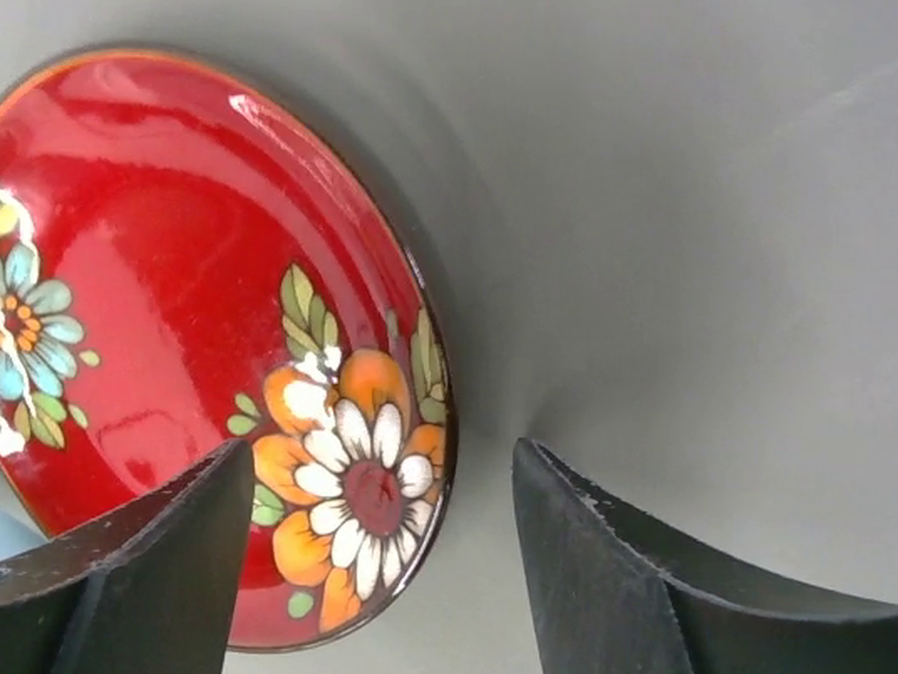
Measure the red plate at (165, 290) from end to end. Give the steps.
Physical size ≈ 15.3 cm
Endpoints: (22, 80), (371, 617)
Size in pixels = sqrt((371 - 22)^2 + (617 - 80)^2) = 640 px
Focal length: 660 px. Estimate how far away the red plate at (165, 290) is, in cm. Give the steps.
Distance = focal length * physical size / size in pixels = 660 * 15.3 / 640 = 15.8 cm
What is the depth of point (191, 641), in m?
0.103
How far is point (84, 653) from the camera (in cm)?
6.7
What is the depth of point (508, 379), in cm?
15.0
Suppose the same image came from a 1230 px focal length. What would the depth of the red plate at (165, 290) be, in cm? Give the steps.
Distance = focal length * physical size / size in pixels = 1230 * 15.3 / 640 = 29.4 cm
